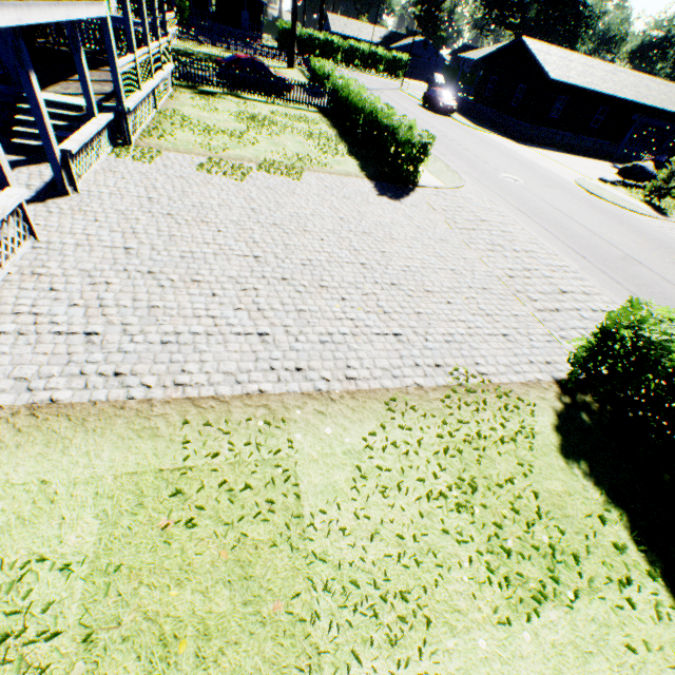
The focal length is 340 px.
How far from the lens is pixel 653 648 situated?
11.5 feet

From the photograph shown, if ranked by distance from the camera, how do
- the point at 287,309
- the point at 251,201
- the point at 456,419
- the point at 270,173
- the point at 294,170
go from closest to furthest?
the point at 456,419, the point at 287,309, the point at 251,201, the point at 270,173, the point at 294,170

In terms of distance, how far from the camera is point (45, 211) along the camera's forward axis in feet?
23.5

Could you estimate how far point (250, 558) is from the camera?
11.1ft

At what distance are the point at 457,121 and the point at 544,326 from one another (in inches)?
1208

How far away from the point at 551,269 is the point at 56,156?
12787mm

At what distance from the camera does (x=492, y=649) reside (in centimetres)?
322

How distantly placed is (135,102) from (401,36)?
76.9 m

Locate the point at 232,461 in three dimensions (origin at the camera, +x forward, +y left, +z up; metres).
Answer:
(4.05, 1.26, -1.49)

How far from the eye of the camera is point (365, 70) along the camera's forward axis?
5047 centimetres

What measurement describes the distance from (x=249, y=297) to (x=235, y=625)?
4790 millimetres

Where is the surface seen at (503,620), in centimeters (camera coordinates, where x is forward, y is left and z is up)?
(334, -164, -280)

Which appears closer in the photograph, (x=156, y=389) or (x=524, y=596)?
(x=524, y=596)

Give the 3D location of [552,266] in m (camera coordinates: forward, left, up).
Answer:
(10.18, -6.47, 2.15)

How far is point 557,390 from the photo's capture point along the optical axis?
6160 millimetres

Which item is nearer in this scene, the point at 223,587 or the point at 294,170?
the point at 223,587

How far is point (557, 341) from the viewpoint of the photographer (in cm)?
736

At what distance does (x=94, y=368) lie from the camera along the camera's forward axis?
4.61 meters

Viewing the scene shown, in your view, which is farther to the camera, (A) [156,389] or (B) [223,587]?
(A) [156,389]

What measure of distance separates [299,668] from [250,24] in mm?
76034

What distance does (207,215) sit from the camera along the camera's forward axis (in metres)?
8.41

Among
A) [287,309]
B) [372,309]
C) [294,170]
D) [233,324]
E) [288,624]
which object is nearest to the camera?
[288,624]

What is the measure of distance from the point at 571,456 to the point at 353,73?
5649 centimetres
